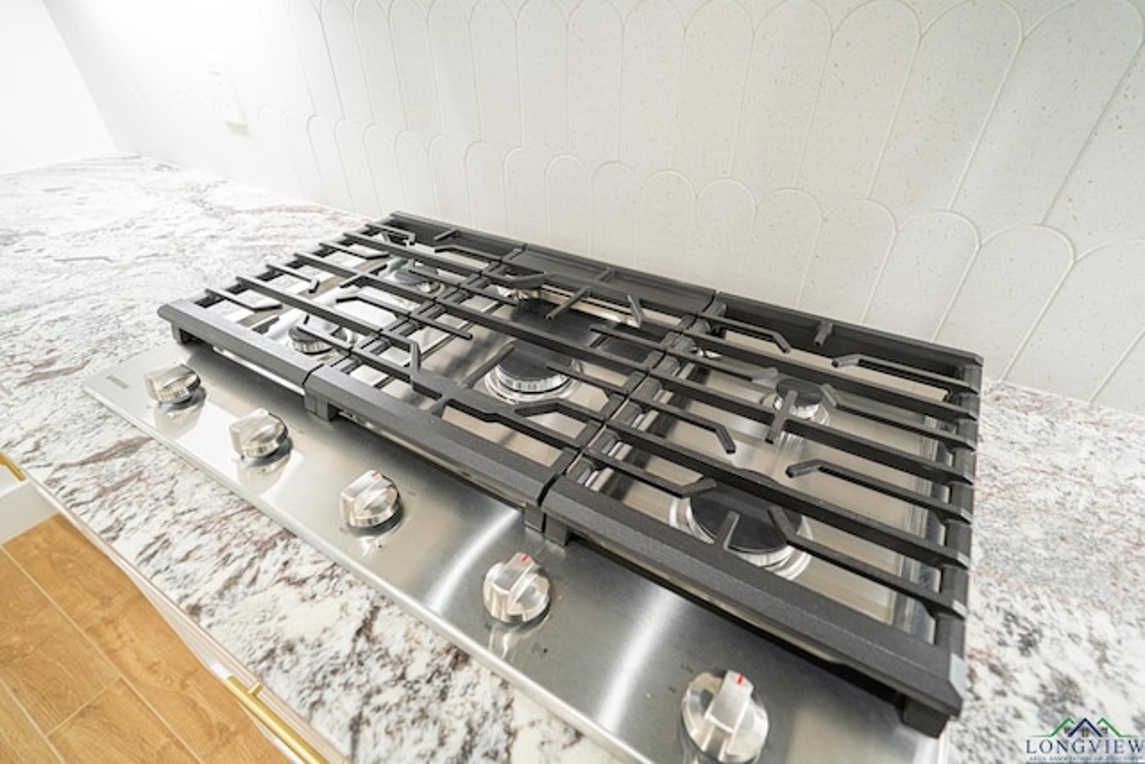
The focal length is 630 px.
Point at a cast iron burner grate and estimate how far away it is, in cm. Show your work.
Location: (653, 430)
Opposite edges: (181, 301), (968, 559)
Size in the image = √((968 - 181)² + (559 - 301)²) = 828 px
True size ≈ 68.0 cm
Depth = focal length × true size / size in the image = 630 × 68.0 / 828 = 51.7 cm
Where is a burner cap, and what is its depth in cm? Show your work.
Location: (746, 525)
Opposite edges: (691, 498), (789, 546)
Size in the image = √((789 - 691)² + (546 - 498)²) = 109 px
True size ≈ 7.7 cm
Depth = focal length × true size / size in the image = 630 × 7.7 / 109 = 44.5 cm
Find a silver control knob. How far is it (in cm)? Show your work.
Location: (516, 591)
Opposite edges: (510, 623), (521, 551)
Size in the image = √((521 - 510)² + (623 - 551)²) = 73 px
True size ≈ 4.6 cm
Depth = focal length × true size / size in the image = 630 × 4.6 / 73 = 39.7 cm
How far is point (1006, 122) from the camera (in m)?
0.51
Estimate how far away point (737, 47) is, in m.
0.57
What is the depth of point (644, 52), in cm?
61.9
